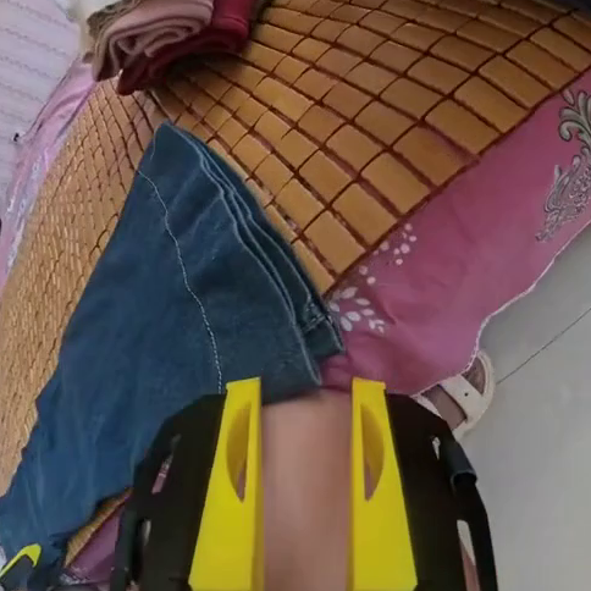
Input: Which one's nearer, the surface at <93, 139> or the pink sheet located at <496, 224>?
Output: the pink sheet located at <496, 224>
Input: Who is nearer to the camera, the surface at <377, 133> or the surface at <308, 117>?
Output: the surface at <377, 133>
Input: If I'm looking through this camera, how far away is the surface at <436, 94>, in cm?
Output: 18.5cm
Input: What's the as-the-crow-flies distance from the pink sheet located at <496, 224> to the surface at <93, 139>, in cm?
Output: 65.7cm
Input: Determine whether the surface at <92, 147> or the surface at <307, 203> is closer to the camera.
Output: the surface at <307, 203>
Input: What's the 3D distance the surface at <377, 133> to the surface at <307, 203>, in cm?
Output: 6.3cm
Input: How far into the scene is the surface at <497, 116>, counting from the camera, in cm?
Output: 16.4cm
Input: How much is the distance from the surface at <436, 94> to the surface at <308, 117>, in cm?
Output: 9.2cm
